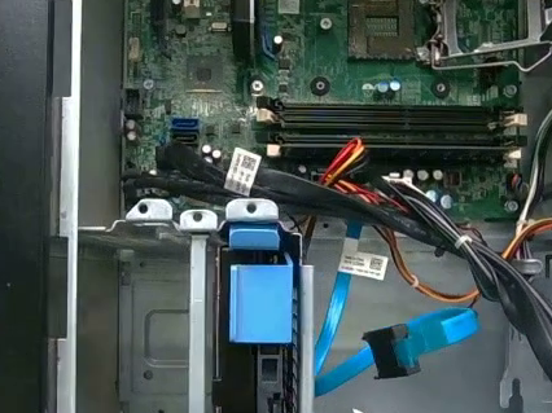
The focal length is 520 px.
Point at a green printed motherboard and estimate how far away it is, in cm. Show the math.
Pixel: (336, 31)
Edges: (126, 80), (518, 80)
Size in pixels = 518 - 126 = 392 px
Physical size ≈ 24.3 cm
Distance = focal length * physical size / size in pixels = 520 * 24.3 / 392 = 32.2 cm
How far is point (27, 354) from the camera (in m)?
0.15
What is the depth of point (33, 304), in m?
0.15
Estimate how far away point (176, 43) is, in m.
0.32
